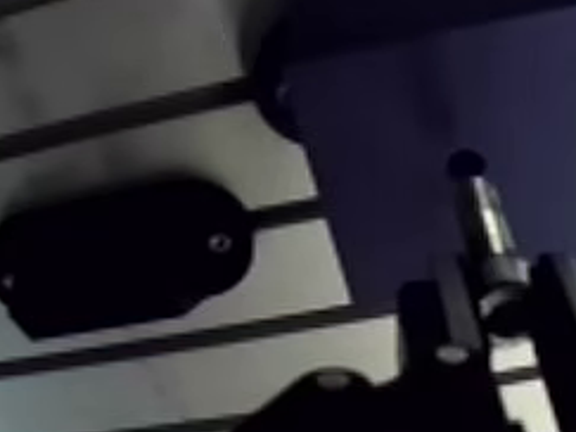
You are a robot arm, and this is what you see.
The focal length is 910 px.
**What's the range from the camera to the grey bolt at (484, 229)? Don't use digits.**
One hundred eighty-six millimetres

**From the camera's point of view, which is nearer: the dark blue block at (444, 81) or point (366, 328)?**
The dark blue block at (444, 81)

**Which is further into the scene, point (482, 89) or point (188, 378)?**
Point (188, 378)

